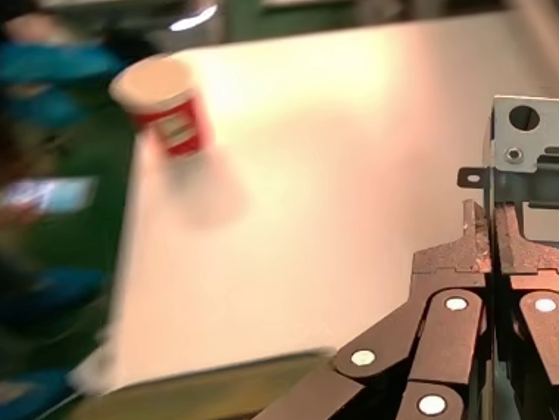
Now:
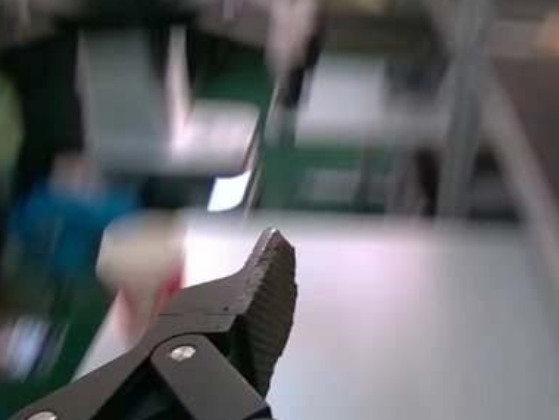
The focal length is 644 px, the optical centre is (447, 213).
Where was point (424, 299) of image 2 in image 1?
[420, 92]
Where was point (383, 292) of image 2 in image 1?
[381, 91]
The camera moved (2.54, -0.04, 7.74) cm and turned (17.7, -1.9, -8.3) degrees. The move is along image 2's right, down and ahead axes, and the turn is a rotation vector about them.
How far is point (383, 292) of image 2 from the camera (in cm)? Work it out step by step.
Same point in image 1: (381, 91)
Lens distortion: small
Corrected for the turn = (381, 91) rotated by (-17.7, 1.9, 8.3) degrees = (407, 285)
Parallax in x = 407 - 383 = 24 px
Pixels from centre = 407 - 447 = -40 px
Depth = (focal length × move right - pixels from centre × move ahead) / parallax = (644 × 2.54 - (-40) × 7.74) / 24 = (1635.76 - (-309.6)) / 24 = 1945.36 / 24 = 81.1 cm
